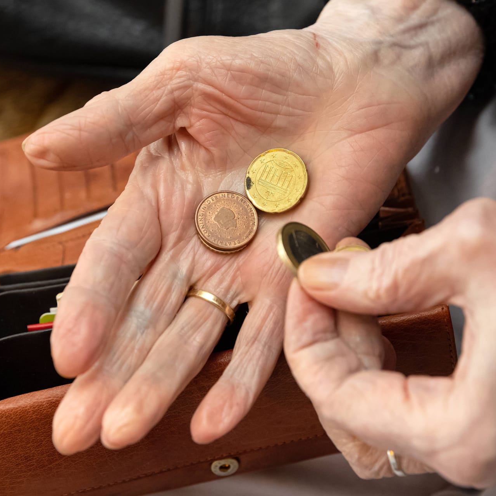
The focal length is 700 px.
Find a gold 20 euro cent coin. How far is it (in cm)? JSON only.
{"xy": [276, 181], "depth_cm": 24.2}
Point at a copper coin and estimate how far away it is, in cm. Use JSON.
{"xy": [226, 221], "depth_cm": 23.7}
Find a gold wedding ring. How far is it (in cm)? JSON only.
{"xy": [212, 301], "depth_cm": 22.3}
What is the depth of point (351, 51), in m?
0.258
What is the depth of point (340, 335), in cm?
19.0
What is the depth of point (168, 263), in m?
0.228
